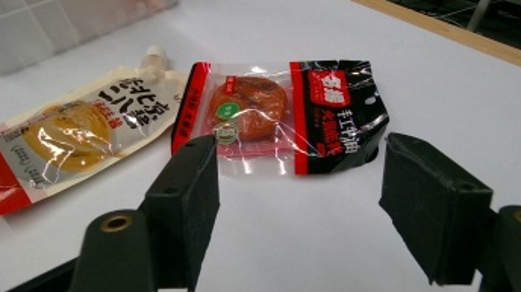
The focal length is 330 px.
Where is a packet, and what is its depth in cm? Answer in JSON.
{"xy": [293, 115], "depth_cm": 24.0}
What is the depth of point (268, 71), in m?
0.278
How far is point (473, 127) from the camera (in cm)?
26.1
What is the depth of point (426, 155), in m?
0.085
